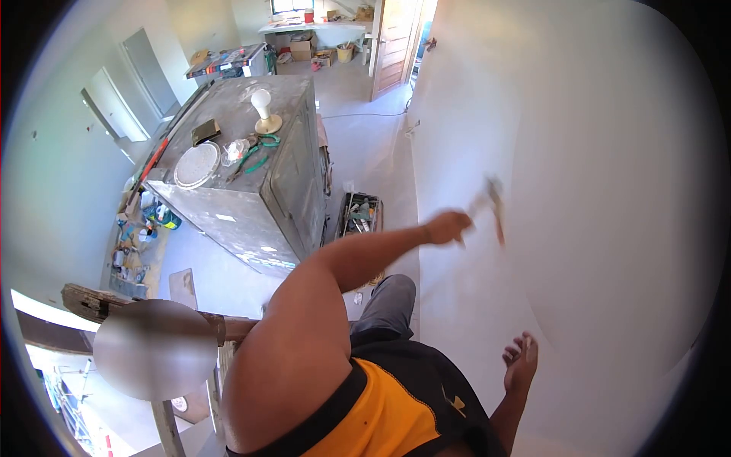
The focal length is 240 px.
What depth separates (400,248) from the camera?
0.38m

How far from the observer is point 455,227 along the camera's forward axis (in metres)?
0.43

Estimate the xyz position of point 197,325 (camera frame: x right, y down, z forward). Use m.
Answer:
(-0.130, 0.079, 0.147)

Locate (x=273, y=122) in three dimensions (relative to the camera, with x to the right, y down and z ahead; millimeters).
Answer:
(-300, -384, 755)

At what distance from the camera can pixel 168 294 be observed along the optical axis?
7.280 ft

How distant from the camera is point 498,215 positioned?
410 millimetres

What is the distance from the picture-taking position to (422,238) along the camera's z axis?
401mm

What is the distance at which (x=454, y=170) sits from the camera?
1.82 m

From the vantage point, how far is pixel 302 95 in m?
0.87

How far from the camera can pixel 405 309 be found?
0.63 m

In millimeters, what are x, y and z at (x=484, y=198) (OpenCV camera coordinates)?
(255, -60, 412)

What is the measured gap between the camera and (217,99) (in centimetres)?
84.0
